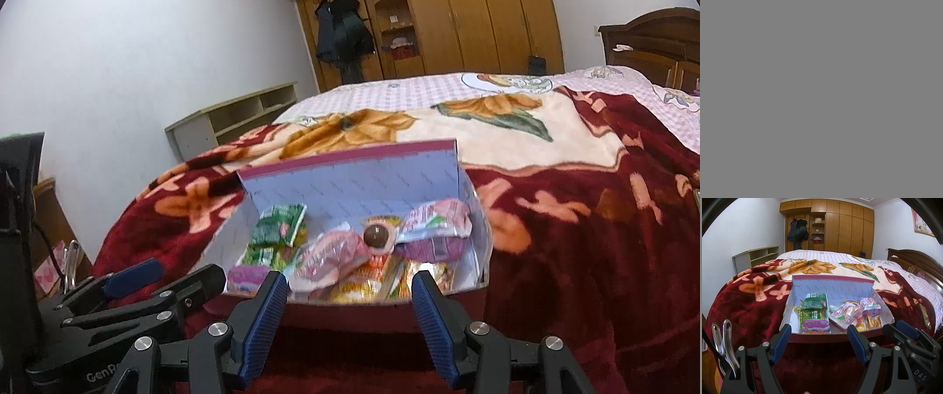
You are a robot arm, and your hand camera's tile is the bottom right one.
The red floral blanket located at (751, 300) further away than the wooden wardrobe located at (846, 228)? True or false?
False

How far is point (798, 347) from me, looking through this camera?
About 18 centimetres from the camera.

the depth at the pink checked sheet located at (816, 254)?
I'd estimate 92 centimetres.

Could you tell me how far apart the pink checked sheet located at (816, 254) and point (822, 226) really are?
About 249 centimetres.

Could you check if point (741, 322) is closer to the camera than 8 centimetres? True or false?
False

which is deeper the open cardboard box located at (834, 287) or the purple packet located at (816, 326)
The open cardboard box is the more distant one.

